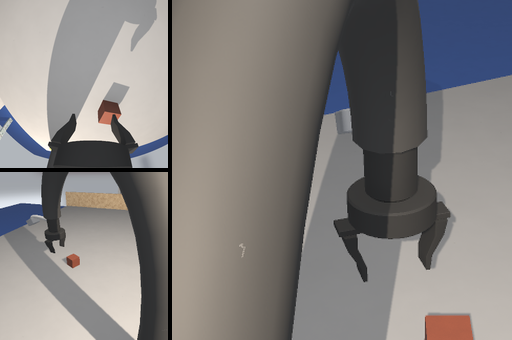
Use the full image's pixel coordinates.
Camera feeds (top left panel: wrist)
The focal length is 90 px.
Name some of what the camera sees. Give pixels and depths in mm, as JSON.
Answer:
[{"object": "cube", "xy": [108, 112], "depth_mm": 175}]

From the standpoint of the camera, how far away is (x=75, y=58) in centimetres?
17.2

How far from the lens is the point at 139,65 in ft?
0.533

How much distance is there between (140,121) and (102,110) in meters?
0.176

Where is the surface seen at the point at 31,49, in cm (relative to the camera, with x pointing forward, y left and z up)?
(16.9, 12.3, 7.9)

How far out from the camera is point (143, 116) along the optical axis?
0.759 feet

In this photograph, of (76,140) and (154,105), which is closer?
(154,105)

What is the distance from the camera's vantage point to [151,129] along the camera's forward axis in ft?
0.891

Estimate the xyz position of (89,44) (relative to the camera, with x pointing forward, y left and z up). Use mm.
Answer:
(157, -9, 75)

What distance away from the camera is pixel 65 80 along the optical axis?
19.6cm

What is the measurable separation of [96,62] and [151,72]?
5.42 inches

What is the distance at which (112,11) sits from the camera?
0.394 ft

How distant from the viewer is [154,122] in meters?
0.245

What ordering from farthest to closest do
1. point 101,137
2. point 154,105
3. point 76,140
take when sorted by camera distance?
point 76,140 > point 101,137 > point 154,105

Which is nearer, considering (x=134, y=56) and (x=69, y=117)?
(x=134, y=56)

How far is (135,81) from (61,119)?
0.799 ft

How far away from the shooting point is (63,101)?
0.226m

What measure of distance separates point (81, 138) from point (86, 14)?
1.305 ft
